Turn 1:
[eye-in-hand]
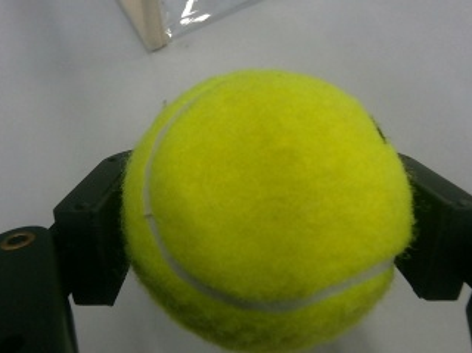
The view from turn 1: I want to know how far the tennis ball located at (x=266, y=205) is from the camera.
6.5 cm

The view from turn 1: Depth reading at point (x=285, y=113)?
6.9 cm

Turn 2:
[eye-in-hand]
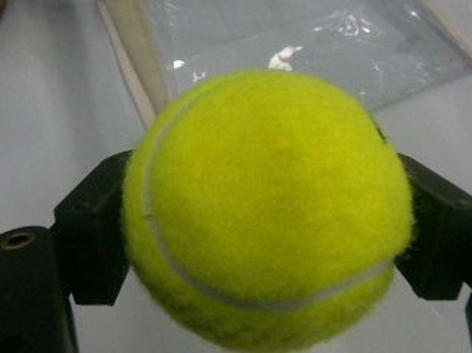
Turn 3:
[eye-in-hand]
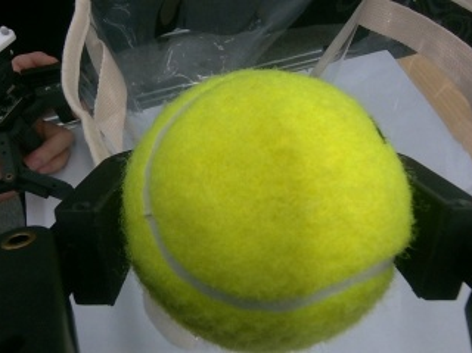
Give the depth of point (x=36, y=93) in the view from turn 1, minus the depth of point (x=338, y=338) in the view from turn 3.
-12.7 cm

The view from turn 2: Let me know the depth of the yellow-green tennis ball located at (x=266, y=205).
6.5 cm

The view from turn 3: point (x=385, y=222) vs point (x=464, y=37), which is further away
point (x=464, y=37)

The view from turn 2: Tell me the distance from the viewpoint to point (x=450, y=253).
7.7 cm

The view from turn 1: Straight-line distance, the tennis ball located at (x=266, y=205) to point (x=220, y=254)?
1.4 cm

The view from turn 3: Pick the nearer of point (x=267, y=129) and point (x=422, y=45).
point (x=267, y=129)

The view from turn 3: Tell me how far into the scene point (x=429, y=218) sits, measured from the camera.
8.0 cm

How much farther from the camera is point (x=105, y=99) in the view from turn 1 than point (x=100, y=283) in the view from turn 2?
8.0 cm

